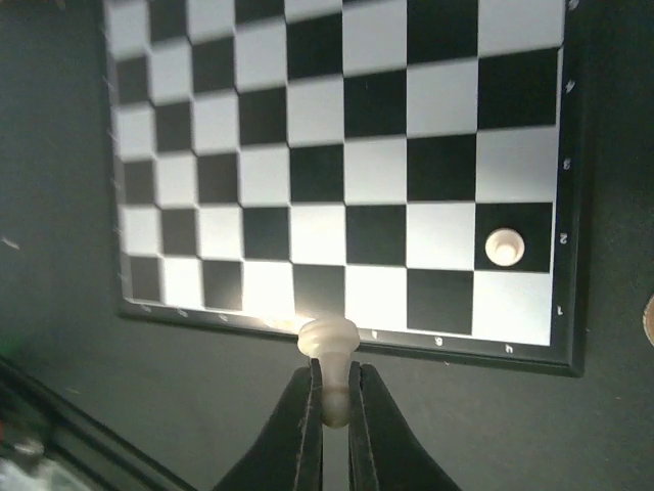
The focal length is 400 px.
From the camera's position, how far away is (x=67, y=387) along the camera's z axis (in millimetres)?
332

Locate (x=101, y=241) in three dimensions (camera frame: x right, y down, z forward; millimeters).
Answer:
(-164, -4, 295)

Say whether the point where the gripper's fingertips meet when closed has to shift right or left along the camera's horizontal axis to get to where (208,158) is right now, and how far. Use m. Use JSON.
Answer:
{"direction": "left", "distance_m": 0.070}

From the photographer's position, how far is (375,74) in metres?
0.193

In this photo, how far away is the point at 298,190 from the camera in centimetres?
21.5

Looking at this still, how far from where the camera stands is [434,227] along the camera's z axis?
0.190 metres

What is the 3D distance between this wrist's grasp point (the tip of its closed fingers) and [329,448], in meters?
0.173

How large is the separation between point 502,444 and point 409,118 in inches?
6.75

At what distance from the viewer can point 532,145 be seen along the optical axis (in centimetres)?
17.1

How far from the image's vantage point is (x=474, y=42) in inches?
6.89

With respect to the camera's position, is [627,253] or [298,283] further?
[298,283]

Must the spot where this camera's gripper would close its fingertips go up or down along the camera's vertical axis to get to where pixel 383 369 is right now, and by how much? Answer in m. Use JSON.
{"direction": "down", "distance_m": 0.036}

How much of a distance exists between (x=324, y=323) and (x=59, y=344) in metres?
0.330

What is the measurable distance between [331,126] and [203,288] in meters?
0.124

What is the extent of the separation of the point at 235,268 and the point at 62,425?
246mm

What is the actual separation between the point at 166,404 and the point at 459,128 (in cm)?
26.8

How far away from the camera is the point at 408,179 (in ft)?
0.631

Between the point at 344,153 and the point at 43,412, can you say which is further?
the point at 43,412

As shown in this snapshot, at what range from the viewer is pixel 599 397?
185mm

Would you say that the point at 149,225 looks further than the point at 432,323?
Yes

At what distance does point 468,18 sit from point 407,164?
6.8cm

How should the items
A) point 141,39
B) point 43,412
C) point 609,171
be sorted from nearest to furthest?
point 609,171 → point 141,39 → point 43,412

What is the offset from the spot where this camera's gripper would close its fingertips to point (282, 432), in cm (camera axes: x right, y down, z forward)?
(-0.9, -0.5, -3.4)

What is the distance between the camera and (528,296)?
0.585 ft

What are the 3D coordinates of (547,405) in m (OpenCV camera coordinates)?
(0.110, 0.078, 0.194)

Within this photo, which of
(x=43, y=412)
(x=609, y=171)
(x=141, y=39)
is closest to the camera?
(x=609, y=171)

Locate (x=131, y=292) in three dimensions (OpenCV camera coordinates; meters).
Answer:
(-0.131, 0.031, 0.272)
